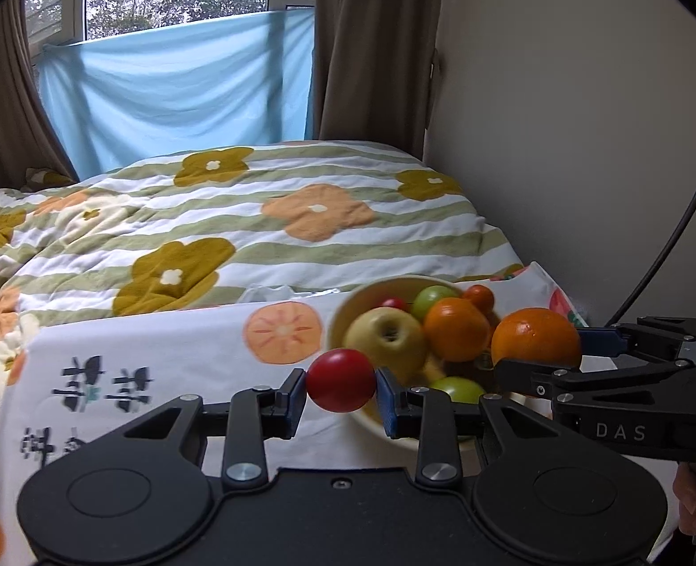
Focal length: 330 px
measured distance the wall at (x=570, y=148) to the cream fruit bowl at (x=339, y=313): 83.5cm.
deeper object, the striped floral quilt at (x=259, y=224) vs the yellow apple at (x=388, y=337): The striped floral quilt.
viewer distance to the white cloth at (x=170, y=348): 29.9cm.
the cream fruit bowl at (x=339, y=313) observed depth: 31.2cm.
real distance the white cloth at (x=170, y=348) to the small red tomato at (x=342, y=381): 24.2cm.
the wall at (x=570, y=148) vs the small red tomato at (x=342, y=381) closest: The small red tomato.
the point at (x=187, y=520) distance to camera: 4.1cm.
